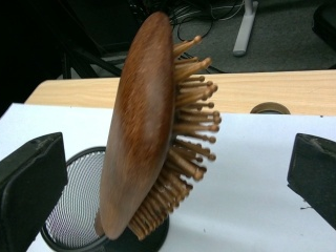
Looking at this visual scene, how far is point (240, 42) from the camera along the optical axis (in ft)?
4.283

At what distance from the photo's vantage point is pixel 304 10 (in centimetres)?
136.0

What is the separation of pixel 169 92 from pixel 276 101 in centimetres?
29.3

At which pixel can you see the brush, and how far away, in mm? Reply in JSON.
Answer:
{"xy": [144, 121], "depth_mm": 66}

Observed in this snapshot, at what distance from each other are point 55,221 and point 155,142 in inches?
6.89

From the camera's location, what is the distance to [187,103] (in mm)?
84

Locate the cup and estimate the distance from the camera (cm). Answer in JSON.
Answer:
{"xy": [73, 209], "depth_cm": 21.5}

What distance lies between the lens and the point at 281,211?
8.64 inches

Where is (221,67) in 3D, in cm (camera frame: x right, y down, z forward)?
(29.8, -32.4, 128.3)

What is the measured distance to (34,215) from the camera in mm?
66

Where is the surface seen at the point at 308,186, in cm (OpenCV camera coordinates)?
(4.8, 2.1, 8.0)

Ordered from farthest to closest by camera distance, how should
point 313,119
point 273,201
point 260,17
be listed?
point 260,17 > point 313,119 > point 273,201

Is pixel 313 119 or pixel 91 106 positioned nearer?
pixel 313 119

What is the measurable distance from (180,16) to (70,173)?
69.96 inches

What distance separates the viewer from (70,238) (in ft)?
0.627

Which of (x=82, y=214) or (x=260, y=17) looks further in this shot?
(x=260, y=17)

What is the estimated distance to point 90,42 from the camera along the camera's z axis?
1.482 metres

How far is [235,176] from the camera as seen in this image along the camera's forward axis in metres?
0.253

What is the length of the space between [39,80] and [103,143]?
1320 millimetres
